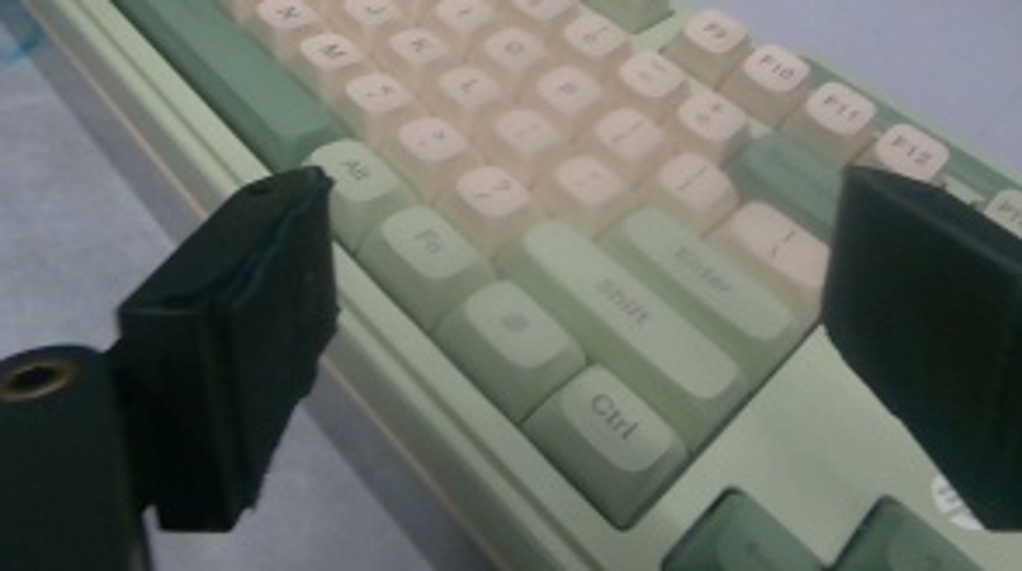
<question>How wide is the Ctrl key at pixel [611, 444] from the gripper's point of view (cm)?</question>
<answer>2.2 centimetres</answer>
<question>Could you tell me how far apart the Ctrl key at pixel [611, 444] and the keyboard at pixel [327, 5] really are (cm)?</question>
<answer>13.3 centimetres</answer>
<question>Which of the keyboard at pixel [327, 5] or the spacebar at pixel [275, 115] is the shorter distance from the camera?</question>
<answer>the spacebar</answer>
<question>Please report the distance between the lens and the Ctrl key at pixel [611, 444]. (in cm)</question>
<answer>11.9 centimetres</answer>
